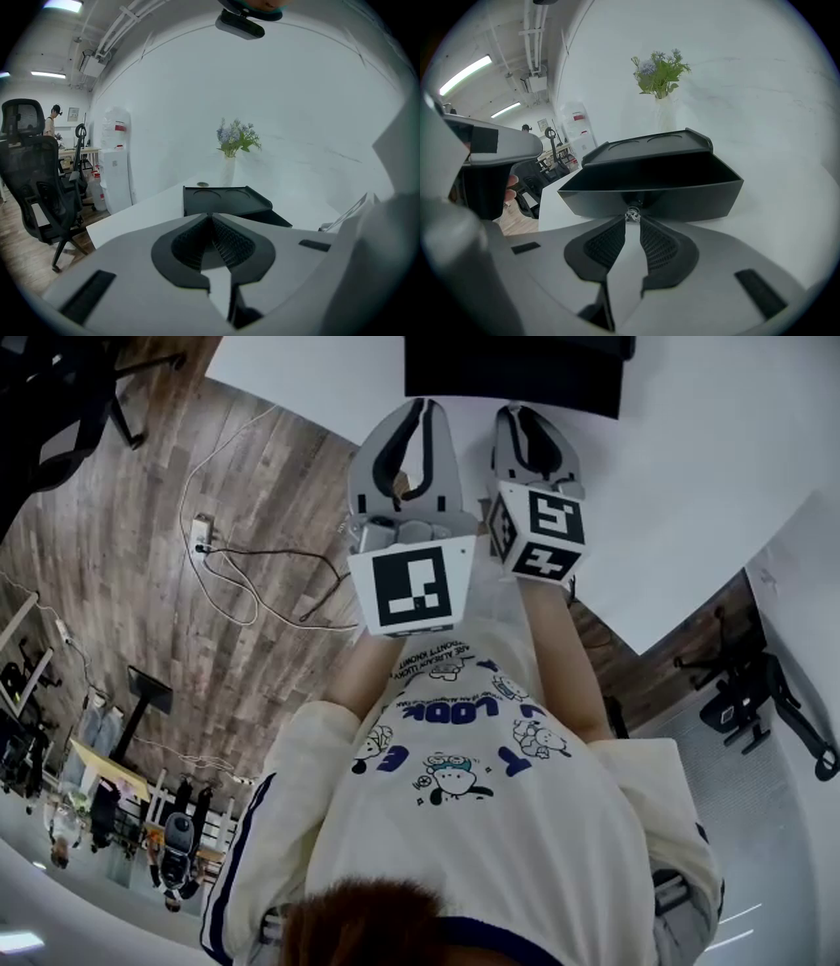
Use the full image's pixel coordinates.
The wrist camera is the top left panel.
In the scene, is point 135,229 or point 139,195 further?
point 139,195

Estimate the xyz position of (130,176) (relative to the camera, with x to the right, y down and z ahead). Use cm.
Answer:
(-94.7, 11.4, 100.0)

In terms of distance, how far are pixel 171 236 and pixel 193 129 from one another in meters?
0.633

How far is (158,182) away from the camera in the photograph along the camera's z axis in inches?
32.04

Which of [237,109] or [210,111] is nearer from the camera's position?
[237,109]

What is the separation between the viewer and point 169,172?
29.26 inches

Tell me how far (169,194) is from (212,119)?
0.474 meters

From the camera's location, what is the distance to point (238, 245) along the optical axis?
65 mm

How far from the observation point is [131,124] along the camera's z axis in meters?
0.881

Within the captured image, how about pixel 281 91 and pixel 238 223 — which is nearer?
pixel 238 223

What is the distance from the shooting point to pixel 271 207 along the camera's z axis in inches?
9.24

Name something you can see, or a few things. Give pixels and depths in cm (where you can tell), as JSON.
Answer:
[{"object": "black office chair", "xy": [33, 177]}, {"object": "box", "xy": [222, 198], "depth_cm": 27.0}, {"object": "white cabinet", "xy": [118, 158], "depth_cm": 85.4}]

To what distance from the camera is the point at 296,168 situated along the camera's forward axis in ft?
1.412

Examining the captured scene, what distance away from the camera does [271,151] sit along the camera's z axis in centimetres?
47.4

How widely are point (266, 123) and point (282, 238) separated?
1.814 feet

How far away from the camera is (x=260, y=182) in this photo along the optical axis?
0.514 m

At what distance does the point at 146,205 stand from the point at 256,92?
29.08 inches

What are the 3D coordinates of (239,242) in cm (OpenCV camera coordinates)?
(2.3, 5.9, 6.5)
